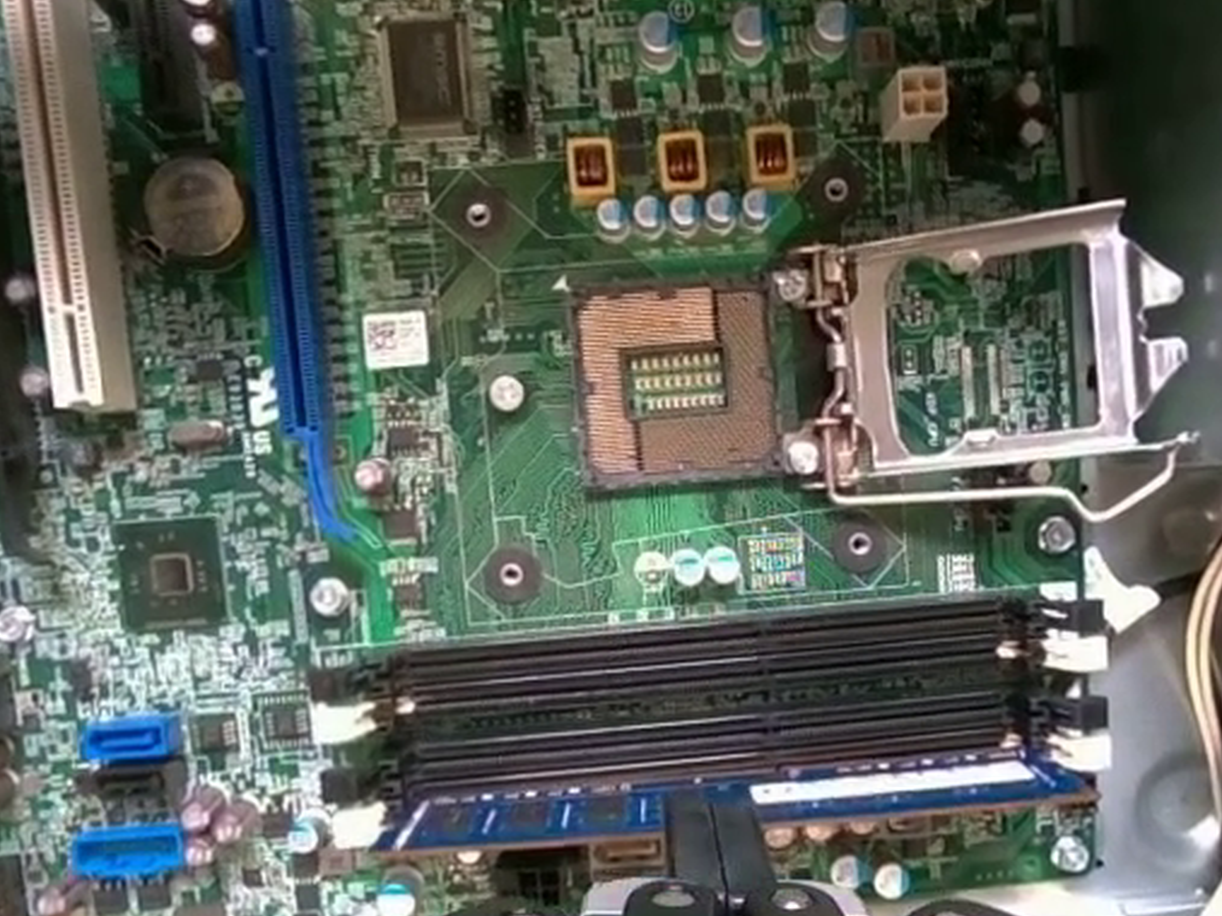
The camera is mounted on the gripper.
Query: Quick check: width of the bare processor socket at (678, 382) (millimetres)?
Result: roughly 39 millimetres
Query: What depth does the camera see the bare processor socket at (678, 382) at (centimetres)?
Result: roughly 19.9 centimetres
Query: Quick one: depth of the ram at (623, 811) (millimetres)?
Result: roughly 188 millimetres
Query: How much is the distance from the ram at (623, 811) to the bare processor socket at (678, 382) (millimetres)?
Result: roughly 88 millimetres
